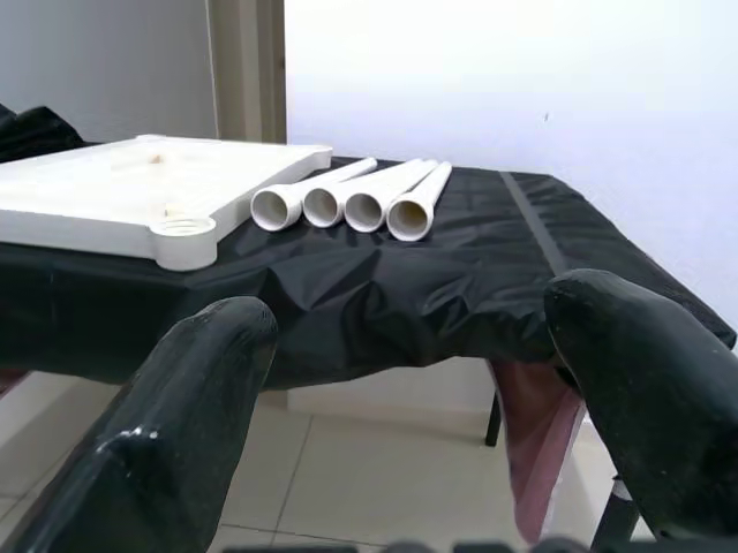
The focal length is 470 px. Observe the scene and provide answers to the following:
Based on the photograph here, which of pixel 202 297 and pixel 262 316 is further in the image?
pixel 202 297

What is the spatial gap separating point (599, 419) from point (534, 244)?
1.434 feet

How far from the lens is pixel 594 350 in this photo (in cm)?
8.4

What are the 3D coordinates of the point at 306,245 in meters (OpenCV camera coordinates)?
(-0.062, -0.025, 0.446)

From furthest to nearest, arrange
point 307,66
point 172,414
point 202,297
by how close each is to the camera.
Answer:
point 307,66
point 202,297
point 172,414

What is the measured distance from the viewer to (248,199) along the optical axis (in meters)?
0.512

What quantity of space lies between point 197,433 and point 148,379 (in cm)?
1.1

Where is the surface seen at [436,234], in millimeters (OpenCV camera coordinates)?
(71, -40, 505)

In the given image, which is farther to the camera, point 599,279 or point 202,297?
point 202,297

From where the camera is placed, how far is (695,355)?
0.220 ft

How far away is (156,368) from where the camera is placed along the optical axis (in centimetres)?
6.9

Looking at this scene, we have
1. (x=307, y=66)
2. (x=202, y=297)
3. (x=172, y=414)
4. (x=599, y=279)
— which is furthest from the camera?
(x=307, y=66)

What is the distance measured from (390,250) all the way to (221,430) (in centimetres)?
36.9

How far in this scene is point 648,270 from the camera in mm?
426

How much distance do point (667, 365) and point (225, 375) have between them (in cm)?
6.8

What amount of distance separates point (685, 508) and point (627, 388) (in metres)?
0.018

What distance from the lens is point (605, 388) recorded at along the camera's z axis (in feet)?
0.263

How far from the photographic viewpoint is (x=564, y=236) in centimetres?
52.0

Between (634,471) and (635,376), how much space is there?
15 mm

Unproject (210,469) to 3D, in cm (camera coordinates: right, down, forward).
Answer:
(-2.5, 3.0, 7.1)

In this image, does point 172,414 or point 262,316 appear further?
point 262,316

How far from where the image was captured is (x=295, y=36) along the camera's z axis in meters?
0.906

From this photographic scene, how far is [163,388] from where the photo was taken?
6.5cm
